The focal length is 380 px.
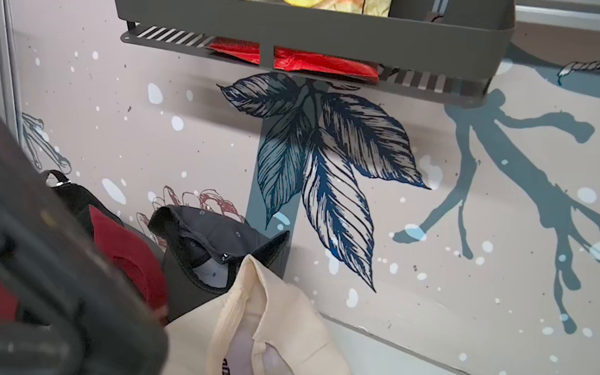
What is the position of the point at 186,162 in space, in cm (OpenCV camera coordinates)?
(-20.2, -4.1, 65.3)

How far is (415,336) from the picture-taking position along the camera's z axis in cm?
60.4

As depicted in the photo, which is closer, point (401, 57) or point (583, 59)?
point (401, 57)

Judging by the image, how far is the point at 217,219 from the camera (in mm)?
607

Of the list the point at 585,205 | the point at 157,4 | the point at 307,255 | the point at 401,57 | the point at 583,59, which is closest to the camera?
the point at 401,57

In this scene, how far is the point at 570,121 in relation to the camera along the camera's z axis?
509mm

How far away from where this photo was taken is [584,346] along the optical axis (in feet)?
1.822

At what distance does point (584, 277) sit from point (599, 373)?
12.2 centimetres

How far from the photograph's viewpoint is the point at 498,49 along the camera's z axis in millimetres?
346

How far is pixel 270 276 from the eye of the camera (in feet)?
1.395

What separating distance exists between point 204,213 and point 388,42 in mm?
371

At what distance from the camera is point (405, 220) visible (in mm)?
583

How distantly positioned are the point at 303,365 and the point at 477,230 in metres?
0.290

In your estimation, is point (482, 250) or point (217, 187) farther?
point (217, 187)

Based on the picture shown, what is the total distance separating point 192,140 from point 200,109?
5.2 centimetres

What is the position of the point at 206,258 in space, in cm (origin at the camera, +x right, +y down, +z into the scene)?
(-16.0, 11.3, 62.5)

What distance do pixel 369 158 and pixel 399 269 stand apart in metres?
0.159

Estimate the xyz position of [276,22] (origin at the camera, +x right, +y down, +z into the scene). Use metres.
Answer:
(-0.026, -0.144, 0.378)

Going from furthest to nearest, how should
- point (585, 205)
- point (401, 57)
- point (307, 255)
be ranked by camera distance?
point (307, 255) > point (585, 205) > point (401, 57)

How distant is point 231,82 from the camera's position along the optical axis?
599 millimetres

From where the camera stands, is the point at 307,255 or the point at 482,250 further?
the point at 307,255

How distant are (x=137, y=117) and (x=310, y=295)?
0.418 m

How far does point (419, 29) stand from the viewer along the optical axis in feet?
1.148
